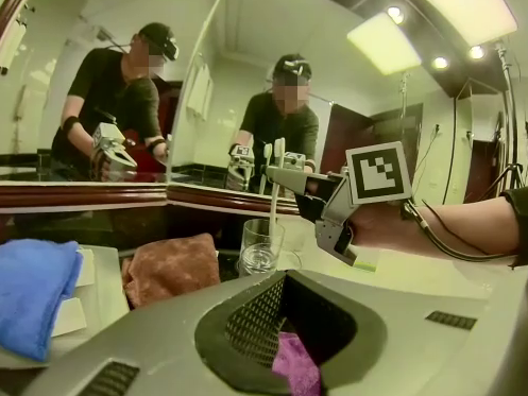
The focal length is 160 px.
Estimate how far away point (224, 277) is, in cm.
24.5
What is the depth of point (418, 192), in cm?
129.6
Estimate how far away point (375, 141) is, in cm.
201.7
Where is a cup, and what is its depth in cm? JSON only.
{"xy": [259, 252], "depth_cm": 26.0}
